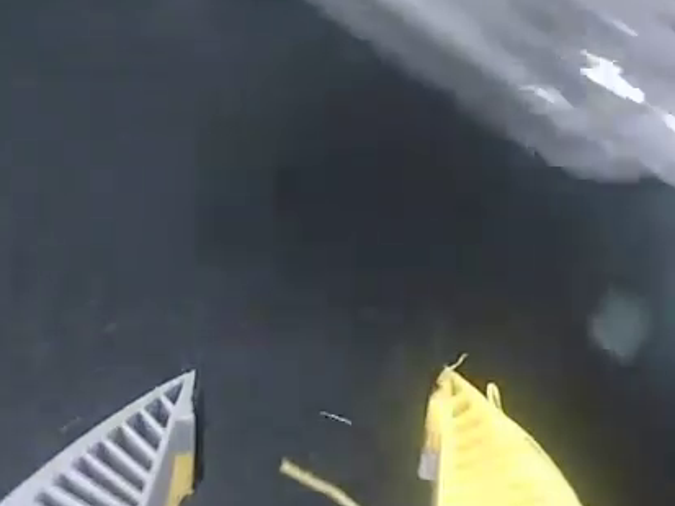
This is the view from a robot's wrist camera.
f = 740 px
Find the real distance, not the image one, between the surface at (381, 13) and the blurred bottle located at (512, 36). Roughly is fine.
Answer: Around 3 cm
distance the surface at (295, 224) and the surface at (299, 15)
Roughly is fine.
Answer: Around 5 cm
Checking: how far is the blurred bottle located at (512, 36) from my camera right now? Roughly is fine.
Answer: Around 19 cm
